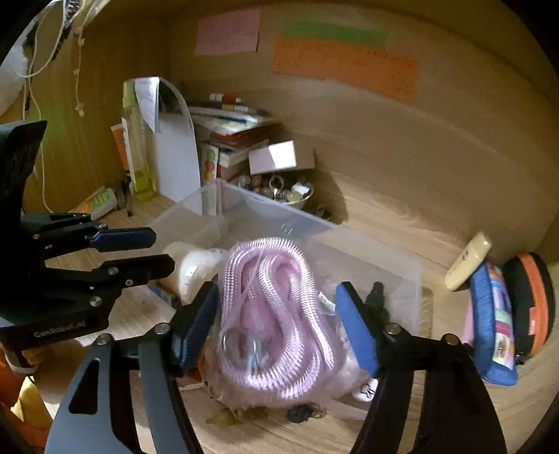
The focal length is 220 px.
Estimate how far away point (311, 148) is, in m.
0.302
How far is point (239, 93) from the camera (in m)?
0.307
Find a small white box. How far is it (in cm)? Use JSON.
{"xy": [280, 157], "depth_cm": 26.4}
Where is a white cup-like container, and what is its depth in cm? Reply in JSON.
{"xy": [196, 265], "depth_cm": 16.7}
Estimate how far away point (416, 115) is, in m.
0.202
